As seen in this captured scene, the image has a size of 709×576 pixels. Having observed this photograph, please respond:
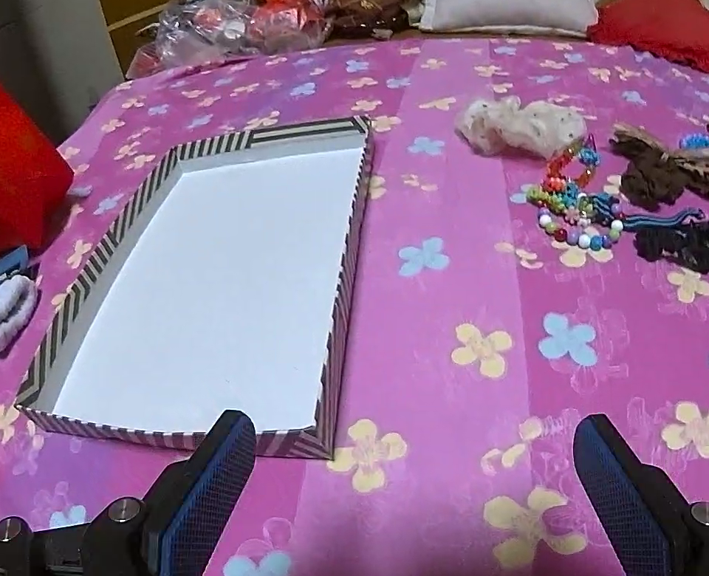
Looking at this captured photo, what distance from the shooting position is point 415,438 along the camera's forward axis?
0.739ft

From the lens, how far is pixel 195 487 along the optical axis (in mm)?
80

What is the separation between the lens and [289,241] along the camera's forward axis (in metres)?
0.356

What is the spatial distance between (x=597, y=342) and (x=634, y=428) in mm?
61

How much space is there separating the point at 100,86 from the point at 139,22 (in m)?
0.338

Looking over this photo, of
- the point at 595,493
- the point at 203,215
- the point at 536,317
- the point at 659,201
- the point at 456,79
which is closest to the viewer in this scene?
the point at 595,493

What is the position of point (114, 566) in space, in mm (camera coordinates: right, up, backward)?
(-42, -45, -57)

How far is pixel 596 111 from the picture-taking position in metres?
0.453

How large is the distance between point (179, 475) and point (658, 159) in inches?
16.93

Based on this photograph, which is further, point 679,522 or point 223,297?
point 223,297

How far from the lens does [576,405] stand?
218 mm

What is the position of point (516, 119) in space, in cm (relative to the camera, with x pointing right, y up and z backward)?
(14.4, 15.6, -37.6)

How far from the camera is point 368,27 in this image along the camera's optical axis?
0.894 metres

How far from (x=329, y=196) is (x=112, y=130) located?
1.623 feet

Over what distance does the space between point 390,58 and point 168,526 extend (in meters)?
0.724

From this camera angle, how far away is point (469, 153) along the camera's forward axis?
0.412 metres

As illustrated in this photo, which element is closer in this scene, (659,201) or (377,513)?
(377,513)

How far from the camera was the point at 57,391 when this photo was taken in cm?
28.2

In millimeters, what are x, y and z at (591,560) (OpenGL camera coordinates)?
(105, -125, -160)

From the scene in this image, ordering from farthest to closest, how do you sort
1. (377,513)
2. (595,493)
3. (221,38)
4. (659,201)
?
(221,38) → (659,201) → (377,513) → (595,493)

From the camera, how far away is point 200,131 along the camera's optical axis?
578mm

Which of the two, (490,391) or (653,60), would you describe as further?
(653,60)

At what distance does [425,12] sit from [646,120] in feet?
2.113
